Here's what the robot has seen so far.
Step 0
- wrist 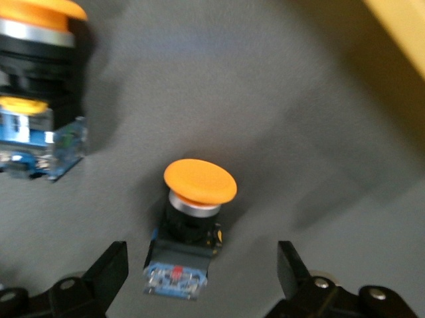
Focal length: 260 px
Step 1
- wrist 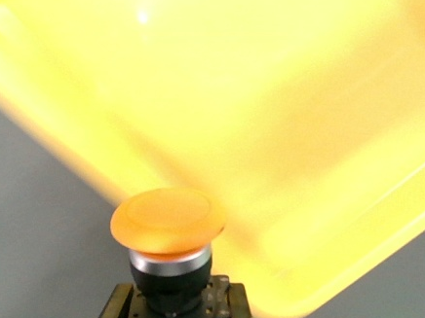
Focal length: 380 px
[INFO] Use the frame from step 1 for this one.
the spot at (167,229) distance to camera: 4.8 inches
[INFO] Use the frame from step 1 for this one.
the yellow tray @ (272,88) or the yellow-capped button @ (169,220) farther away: the yellow tray
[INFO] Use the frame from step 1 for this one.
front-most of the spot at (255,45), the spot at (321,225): the spot at (255,45)
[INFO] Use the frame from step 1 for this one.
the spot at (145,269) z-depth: 4.9 inches
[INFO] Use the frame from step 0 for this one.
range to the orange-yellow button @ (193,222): 5.4 inches
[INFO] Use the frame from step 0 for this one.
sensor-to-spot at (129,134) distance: 5.6 inches
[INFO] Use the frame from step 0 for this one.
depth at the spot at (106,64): 5.1 inches
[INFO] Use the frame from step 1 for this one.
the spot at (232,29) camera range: 9.4 inches
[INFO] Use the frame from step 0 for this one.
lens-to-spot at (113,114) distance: 5.5 inches
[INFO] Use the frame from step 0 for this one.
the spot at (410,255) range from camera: 7.5 inches
